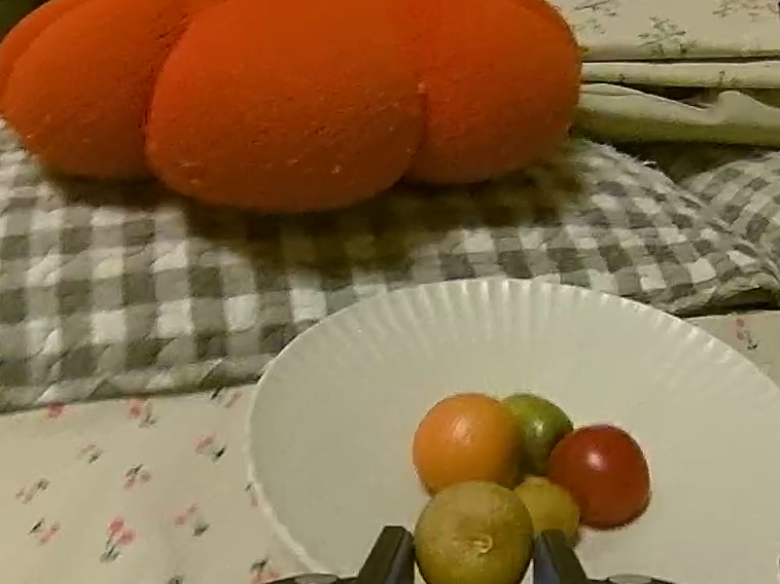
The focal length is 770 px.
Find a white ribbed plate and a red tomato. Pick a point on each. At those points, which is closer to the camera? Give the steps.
White ribbed plate: at (381, 386), depth ≈ 31.2 cm
Red tomato: at (600, 475), depth ≈ 27.2 cm
Compare the depths: 27.2 < 31.2
Closer to the camera: red tomato
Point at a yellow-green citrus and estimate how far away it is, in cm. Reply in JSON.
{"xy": [473, 545], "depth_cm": 14.3}
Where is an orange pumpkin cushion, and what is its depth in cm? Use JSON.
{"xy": [288, 77], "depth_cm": 30.9}
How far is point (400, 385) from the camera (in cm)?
31.8
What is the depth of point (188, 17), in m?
0.325
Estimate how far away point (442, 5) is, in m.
0.365
